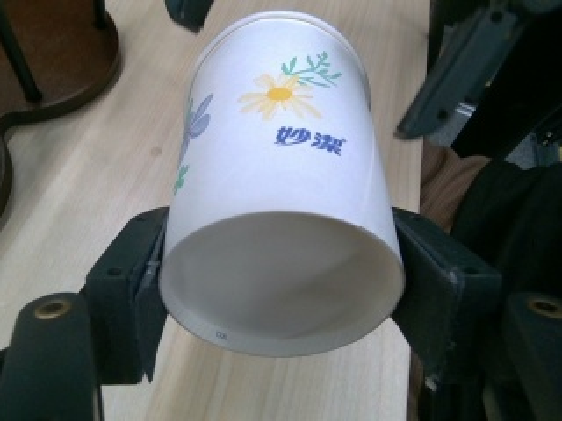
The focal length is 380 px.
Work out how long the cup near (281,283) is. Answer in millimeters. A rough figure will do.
Estimated 89 mm.
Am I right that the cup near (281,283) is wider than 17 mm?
Yes
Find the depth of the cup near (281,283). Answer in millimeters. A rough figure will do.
72 mm from the camera.
